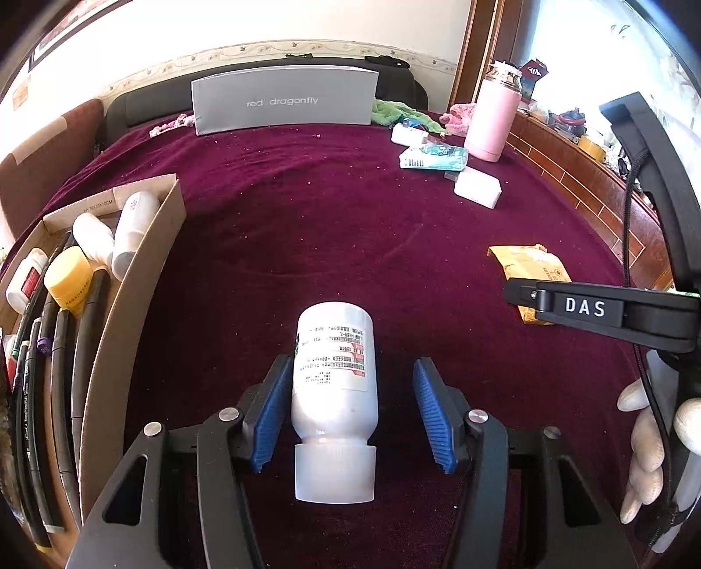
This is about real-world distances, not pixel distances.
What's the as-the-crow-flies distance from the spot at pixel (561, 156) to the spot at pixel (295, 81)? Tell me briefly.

roughly 36.6 inches

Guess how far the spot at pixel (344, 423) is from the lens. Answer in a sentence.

I'd say 3.3 inches.

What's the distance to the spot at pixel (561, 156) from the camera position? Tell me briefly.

Somewhere near 25.5 inches.

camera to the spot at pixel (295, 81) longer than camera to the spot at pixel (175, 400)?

yes

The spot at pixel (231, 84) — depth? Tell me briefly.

Somewhere near 10.5 inches.

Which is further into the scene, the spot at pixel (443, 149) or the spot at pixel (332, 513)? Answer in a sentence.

The spot at pixel (443, 149) sits farther back.

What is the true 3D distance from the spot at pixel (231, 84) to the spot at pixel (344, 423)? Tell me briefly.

About 16.8 inches apart.

